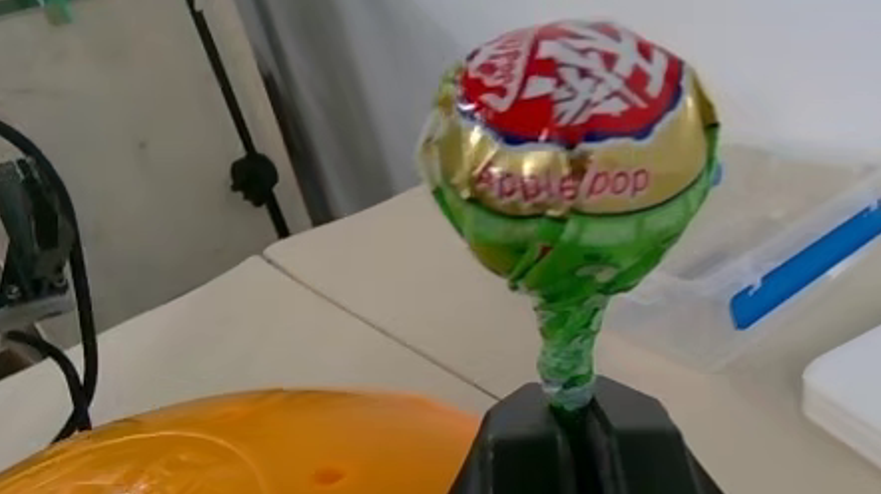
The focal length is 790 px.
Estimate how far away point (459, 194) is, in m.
0.075
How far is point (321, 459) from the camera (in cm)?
12.2
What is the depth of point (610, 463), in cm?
7.5
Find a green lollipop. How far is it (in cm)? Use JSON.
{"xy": [571, 146], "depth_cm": 7.1}
